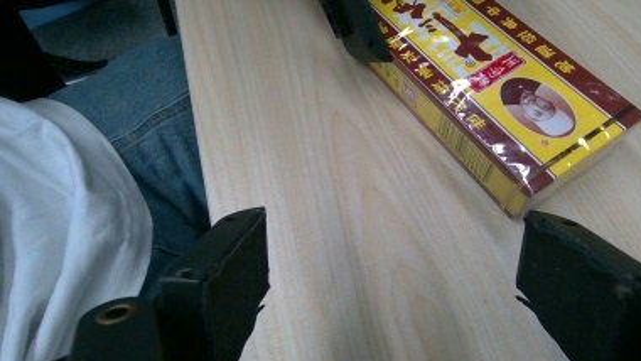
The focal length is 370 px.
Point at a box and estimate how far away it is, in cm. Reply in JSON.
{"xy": [522, 113], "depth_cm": 14.3}
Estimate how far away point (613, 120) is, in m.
0.138
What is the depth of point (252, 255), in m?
0.086
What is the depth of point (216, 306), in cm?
6.7
